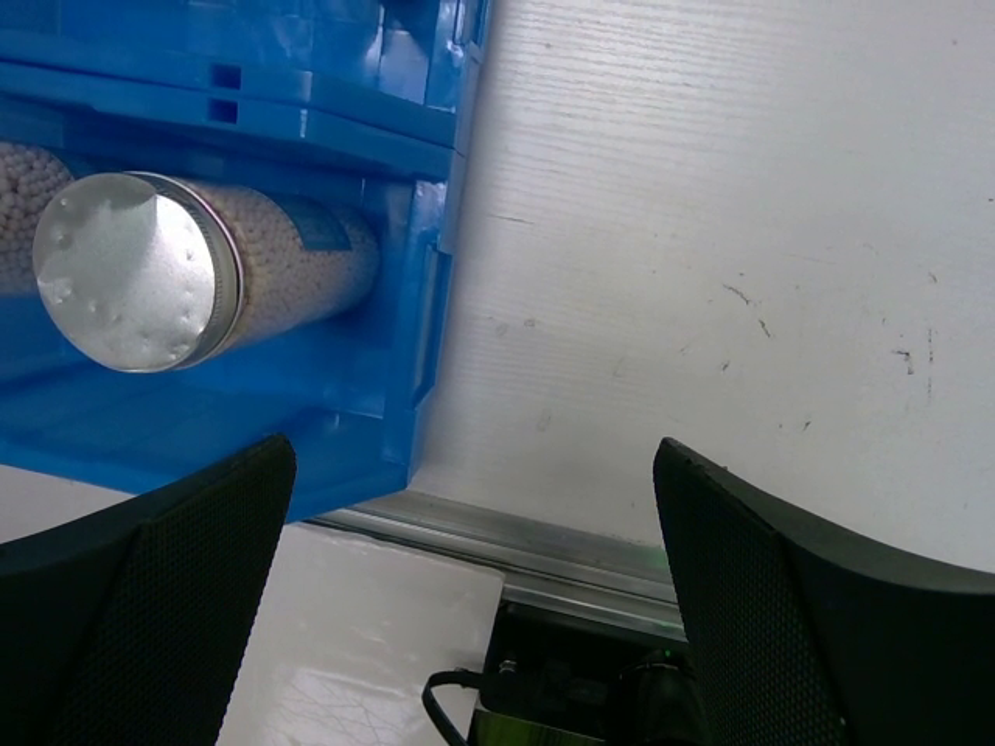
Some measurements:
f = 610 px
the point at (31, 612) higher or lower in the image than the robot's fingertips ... Lower.
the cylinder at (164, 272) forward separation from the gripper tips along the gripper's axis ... 5 cm.
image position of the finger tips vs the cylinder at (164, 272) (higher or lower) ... Lower.
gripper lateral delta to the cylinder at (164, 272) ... Left by 9 cm.
